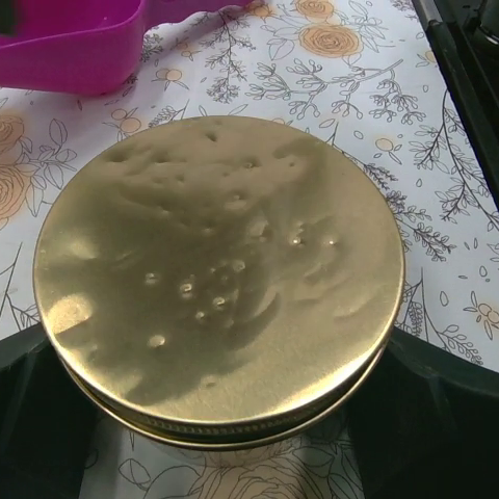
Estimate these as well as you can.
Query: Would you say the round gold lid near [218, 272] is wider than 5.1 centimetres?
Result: Yes.
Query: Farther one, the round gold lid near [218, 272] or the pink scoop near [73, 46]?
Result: The pink scoop is more distant.
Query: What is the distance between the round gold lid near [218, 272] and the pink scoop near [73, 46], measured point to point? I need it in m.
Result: Roughly 0.146 metres.
